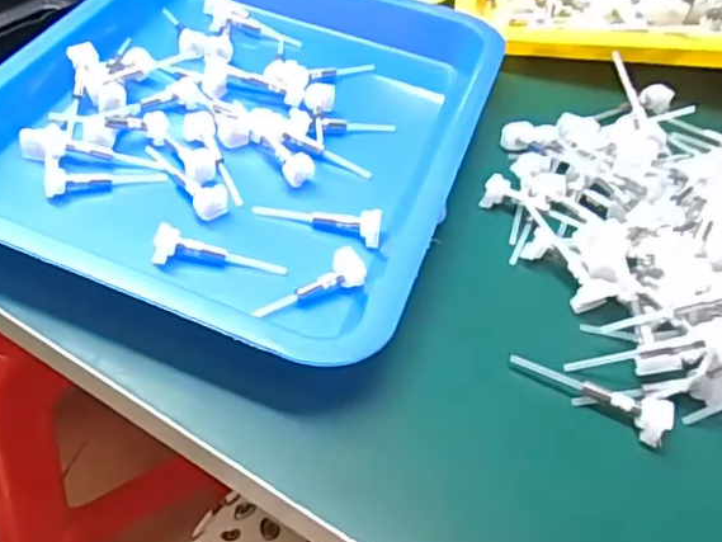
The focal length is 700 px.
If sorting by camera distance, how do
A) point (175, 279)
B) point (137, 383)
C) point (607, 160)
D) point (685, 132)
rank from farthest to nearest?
point (685, 132) → point (607, 160) → point (175, 279) → point (137, 383)

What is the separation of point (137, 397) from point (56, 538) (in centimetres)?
63.2

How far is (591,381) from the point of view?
0.35 m

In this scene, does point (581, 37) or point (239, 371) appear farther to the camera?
point (581, 37)

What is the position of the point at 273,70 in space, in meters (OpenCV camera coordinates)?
(-0.058, -0.128, 0.450)

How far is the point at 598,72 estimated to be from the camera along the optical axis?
0.54 metres

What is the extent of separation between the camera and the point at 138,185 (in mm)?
376

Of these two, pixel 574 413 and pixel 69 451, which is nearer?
pixel 574 413

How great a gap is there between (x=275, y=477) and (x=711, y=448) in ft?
0.61

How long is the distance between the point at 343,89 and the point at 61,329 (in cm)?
24.9

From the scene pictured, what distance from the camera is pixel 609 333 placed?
1.199 ft

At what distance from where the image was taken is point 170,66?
1.427 ft

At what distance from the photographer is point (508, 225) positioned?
41.5cm

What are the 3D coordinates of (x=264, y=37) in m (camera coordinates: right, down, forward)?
(-0.071, -0.167, 0.505)

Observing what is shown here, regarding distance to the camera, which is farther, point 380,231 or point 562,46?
point 562,46

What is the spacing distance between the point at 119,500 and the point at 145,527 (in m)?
0.07

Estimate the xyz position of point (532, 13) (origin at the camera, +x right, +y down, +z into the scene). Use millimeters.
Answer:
(120, -188, 555)

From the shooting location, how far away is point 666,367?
350 mm

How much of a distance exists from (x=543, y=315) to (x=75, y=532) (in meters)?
0.68

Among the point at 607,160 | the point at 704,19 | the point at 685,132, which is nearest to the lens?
the point at 607,160

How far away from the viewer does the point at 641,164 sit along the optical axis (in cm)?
44.0

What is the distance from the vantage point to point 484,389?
0.34 meters

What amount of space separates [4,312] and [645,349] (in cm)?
29.0
